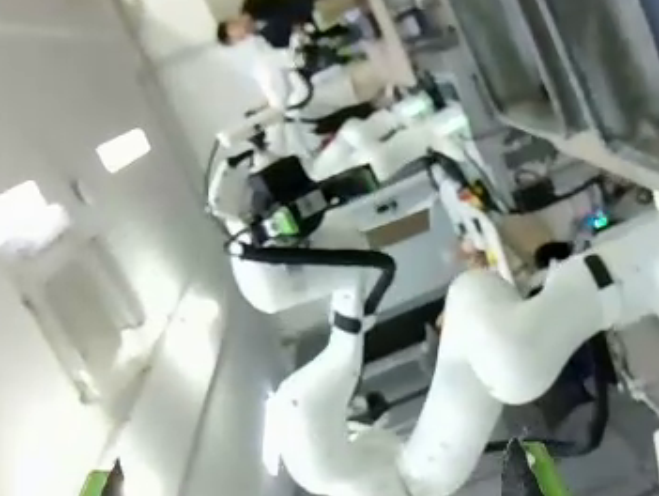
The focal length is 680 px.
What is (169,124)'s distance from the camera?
568.6 cm

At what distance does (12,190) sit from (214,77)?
323.6cm

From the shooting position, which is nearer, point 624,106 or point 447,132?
point 624,106

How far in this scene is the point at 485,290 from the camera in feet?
2.94

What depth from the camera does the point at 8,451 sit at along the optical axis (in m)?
2.06

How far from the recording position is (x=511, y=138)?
88.08 inches

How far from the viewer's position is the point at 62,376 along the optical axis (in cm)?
258.6

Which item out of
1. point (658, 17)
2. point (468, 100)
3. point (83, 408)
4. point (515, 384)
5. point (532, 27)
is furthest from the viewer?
point (83, 408)

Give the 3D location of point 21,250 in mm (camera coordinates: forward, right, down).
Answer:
(2705, -1296, 0)

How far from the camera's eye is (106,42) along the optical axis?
501.9 centimetres

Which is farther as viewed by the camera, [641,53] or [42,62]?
[42,62]

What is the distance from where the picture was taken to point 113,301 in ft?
10.86

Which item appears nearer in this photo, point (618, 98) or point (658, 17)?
point (658, 17)

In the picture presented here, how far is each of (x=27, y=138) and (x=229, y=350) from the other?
6.963ft

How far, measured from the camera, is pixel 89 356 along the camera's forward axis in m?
2.87

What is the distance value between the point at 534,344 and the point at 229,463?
3230 mm

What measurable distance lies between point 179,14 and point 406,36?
374.9 cm

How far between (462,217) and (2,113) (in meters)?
2.20

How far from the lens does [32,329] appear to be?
2540 mm

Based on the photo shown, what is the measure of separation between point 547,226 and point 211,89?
384.5cm

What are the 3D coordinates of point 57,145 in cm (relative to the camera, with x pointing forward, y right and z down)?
(346.1, -144.8, -56.3)

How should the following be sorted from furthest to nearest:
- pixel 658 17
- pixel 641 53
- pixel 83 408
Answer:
pixel 83 408 > pixel 641 53 > pixel 658 17

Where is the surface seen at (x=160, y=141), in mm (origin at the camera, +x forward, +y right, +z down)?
(5291, -1328, -850)
